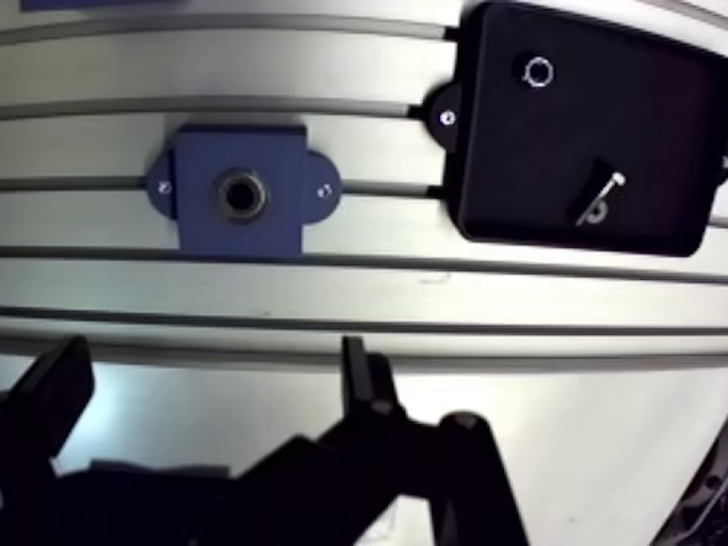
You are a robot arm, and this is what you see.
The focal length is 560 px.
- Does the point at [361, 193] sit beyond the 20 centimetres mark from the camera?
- yes
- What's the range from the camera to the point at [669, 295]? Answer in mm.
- approx. 403 millimetres
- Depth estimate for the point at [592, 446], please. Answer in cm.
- approx. 45.5 centimetres
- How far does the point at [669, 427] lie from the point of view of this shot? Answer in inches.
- approx. 18.0 inches
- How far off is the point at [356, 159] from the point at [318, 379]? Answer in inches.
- approx. 6.2 inches
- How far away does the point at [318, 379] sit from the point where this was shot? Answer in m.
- approx. 0.389 metres
